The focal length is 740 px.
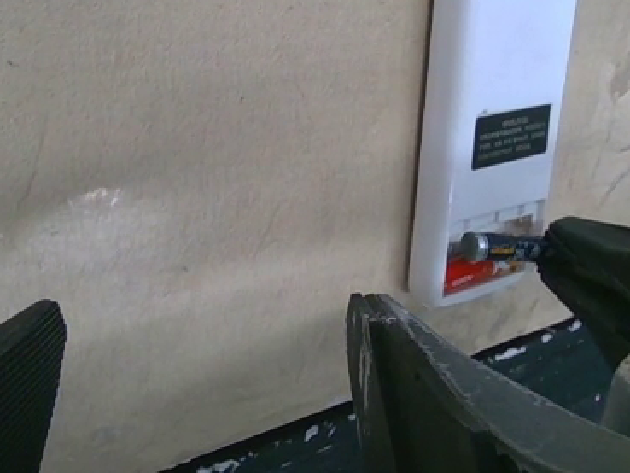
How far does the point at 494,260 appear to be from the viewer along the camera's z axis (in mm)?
259

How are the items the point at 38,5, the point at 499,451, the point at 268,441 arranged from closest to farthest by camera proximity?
the point at 499,451 → the point at 38,5 → the point at 268,441

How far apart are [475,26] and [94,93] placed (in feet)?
0.368

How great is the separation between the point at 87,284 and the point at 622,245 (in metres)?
0.156

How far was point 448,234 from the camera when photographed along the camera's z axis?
23.8cm

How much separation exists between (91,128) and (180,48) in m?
0.030

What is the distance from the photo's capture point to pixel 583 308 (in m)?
0.229

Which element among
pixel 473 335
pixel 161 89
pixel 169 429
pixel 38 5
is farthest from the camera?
pixel 473 335

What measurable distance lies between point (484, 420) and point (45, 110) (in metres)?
0.120

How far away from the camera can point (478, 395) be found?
96 mm

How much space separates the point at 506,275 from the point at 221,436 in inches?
4.55

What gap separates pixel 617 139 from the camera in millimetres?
313

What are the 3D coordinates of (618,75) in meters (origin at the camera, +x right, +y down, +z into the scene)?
(0.121, -0.065, 0.300)

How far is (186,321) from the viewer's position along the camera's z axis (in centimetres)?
20.5

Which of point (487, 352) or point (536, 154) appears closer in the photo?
point (536, 154)

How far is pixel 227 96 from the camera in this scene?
190mm

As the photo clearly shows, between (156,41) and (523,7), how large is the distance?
0.115 metres

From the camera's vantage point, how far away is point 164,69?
176mm

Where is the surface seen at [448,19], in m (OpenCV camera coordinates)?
(0.039, -0.064, 0.216)

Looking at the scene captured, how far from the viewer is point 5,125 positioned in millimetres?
157

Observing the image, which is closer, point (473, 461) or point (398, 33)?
point (473, 461)

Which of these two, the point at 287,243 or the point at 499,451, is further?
the point at 287,243

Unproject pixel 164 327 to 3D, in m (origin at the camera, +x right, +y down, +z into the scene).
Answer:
(-0.042, 0.025, 0.201)
